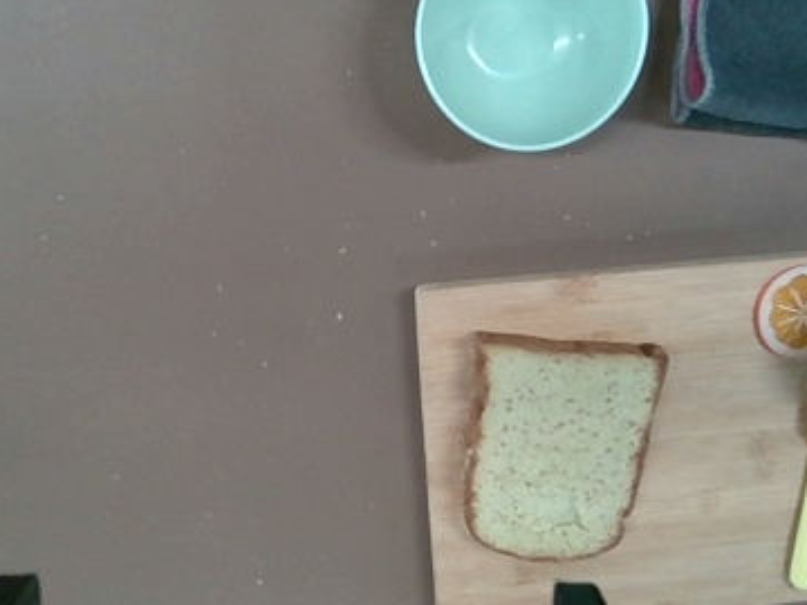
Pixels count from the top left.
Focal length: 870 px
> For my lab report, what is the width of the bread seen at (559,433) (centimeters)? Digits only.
10.9
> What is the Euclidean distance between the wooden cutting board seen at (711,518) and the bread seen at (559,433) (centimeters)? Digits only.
13.1
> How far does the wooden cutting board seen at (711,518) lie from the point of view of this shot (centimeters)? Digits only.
55.8
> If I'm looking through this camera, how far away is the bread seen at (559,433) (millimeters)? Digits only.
519
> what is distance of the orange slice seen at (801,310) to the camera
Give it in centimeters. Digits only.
51.9
